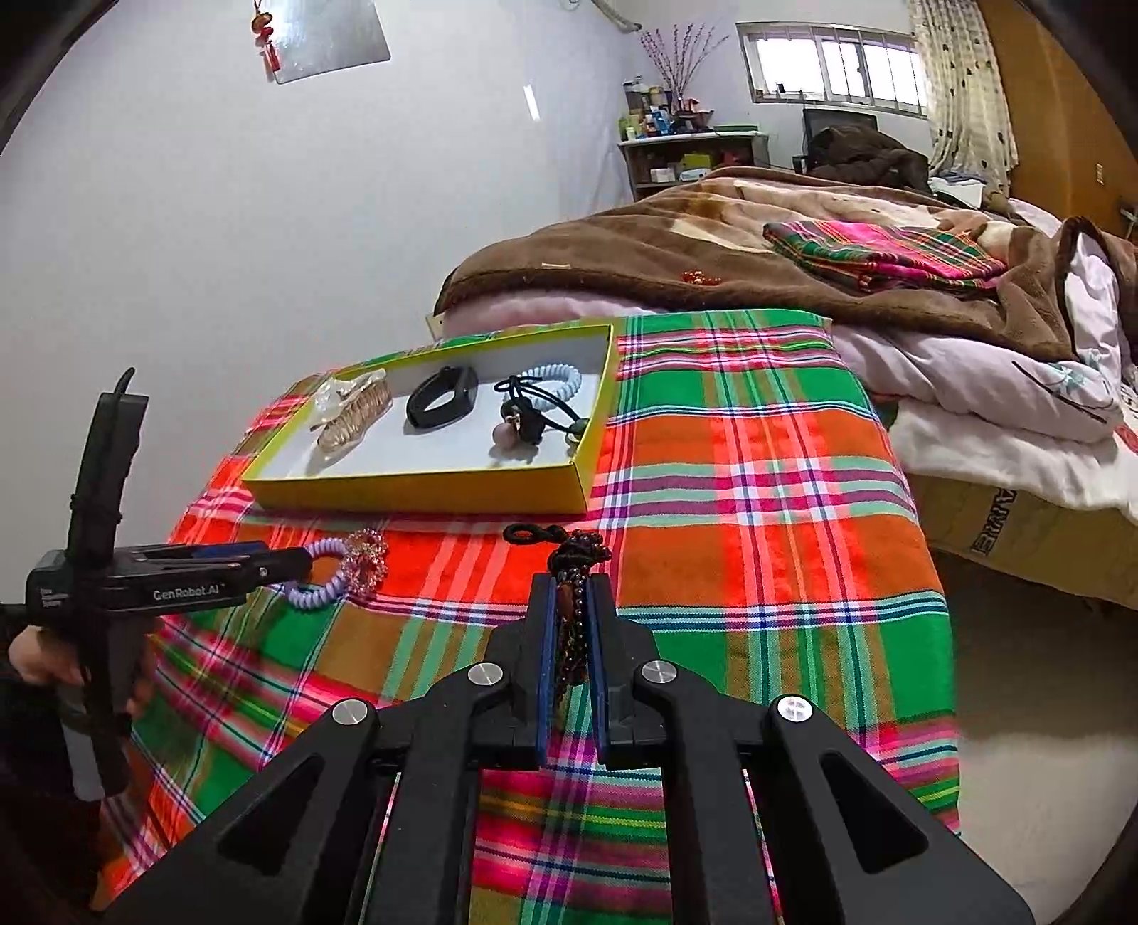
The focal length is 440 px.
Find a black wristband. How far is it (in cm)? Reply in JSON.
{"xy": [460, 380], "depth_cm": 31.6}
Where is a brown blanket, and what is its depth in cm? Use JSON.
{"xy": [638, 252], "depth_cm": 54.5}
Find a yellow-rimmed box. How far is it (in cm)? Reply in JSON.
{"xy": [286, 467], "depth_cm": 32.4}
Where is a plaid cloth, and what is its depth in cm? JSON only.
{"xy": [752, 505], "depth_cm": 19.1}
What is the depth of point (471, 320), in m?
0.571
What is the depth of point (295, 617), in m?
0.205
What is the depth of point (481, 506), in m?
0.227
